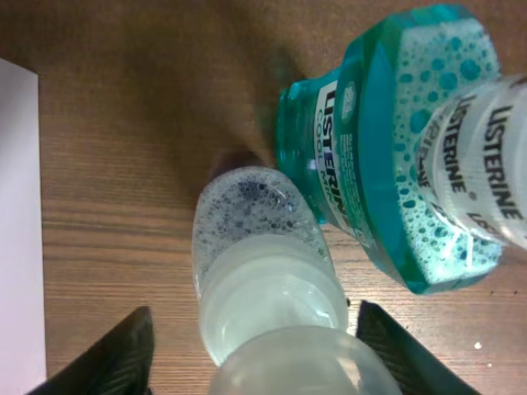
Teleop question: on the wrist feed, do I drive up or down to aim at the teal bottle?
up
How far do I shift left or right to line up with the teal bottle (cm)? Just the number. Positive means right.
3
